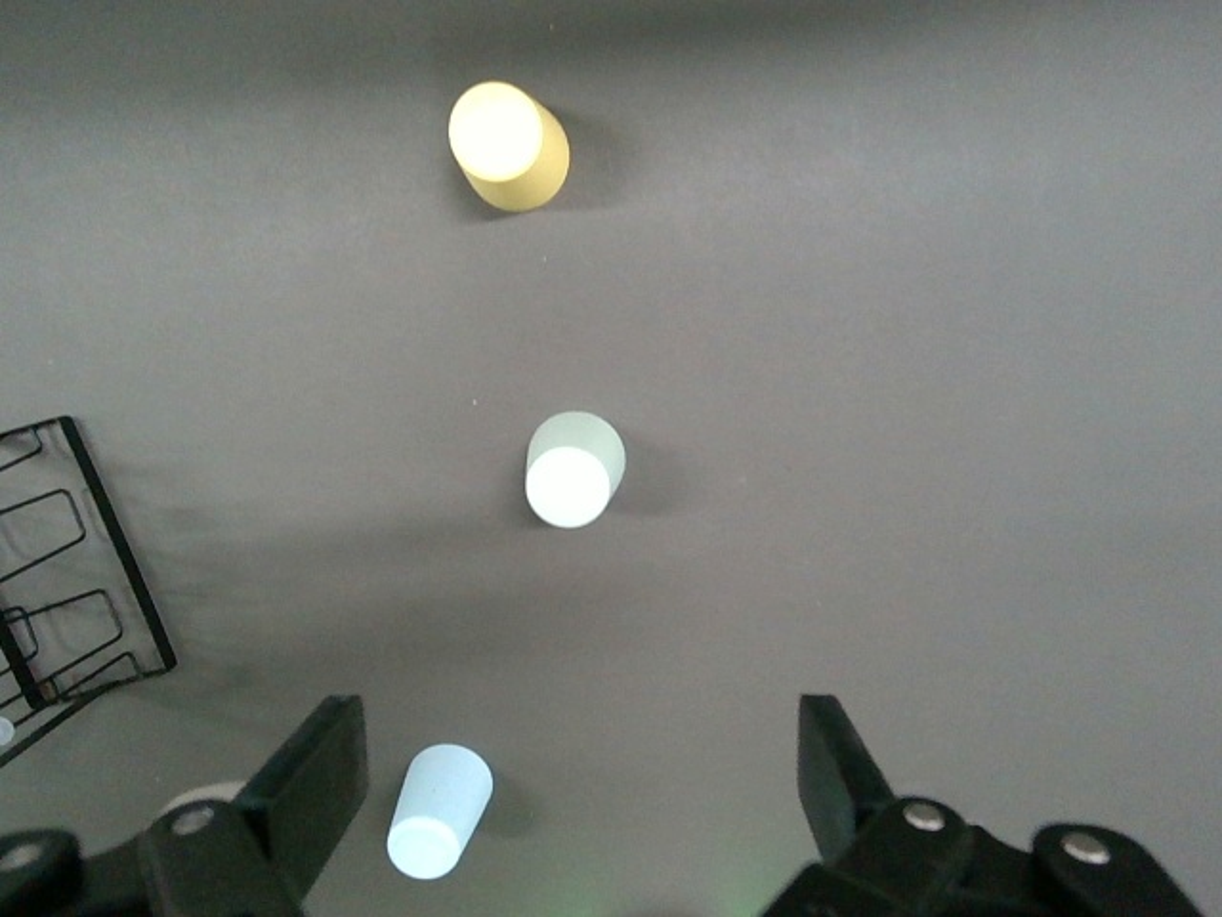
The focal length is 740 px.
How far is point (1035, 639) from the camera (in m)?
0.605
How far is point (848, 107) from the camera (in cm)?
51.6
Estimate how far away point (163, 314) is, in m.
0.560
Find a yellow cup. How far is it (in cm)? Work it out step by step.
Position in the image: (506, 142)
Endpoints: (470, 183), (544, 109)
Apparent size = √((544 - 470)² + (183 - 109)²) = 105 px
Physical size ≈ 6.4 cm
Distance from the camera = focal length × physical size / apparent size = 740 × 6.4 / 105 = 45.1 cm
